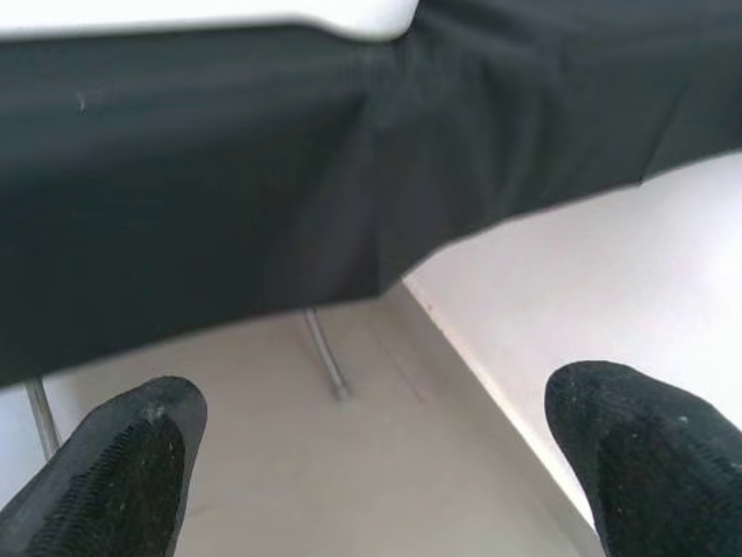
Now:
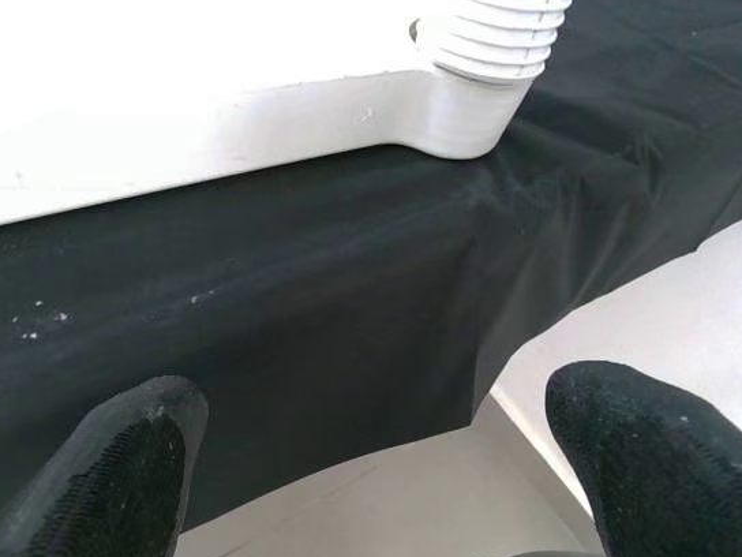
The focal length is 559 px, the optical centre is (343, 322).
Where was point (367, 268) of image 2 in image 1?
[260, 109]
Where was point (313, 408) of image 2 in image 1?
[213, 260]
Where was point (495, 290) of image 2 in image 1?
[397, 162]
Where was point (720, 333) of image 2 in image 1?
[668, 299]
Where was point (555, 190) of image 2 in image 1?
[457, 70]
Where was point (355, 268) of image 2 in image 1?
[247, 107]
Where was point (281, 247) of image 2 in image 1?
[176, 79]
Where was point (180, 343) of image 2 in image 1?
[67, 146]
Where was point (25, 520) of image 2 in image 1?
on the gripper
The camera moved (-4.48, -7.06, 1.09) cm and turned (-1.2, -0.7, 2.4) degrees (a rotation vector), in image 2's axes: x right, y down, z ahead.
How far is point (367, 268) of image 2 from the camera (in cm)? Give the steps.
In image 1: (260, 109)
Lens distortion: small
With the camera's turn undone = (260, 109) rotated by (1.2, 0.7, -2.4) degrees = (257, 99)
Shift in y = 99 - 268 = -169 px
Pixels from centre = 99 - 322 = -223 px
Depth = (focal length × move down - pixels from centre × move ahead) / shift = (559 × (-7.06) - (-223) × 1.09) / (-169) = (-3946.54 - (-243.07)) / (-169) = -3703.47 / (-169) = 21.9 cm
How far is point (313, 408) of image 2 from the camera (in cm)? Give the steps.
In image 1: (213, 260)
Lens distortion: small
With the camera's turn undone = (213, 260) rotated by (1.2, 0.7, -2.4) degrees = (217, 254)
Shift in y = 254 - 408 = -154 px
Pixels from centre = 254 - 322 = -68 px
Depth = (focal length × move down - pixels from centre × move ahead) / shift = (559 × (-7.06) - (-68) × 1.09) / (-154) = (-3946.54 - (-74.12)) / (-154) = -3872.42 / (-154) = 25.1 cm
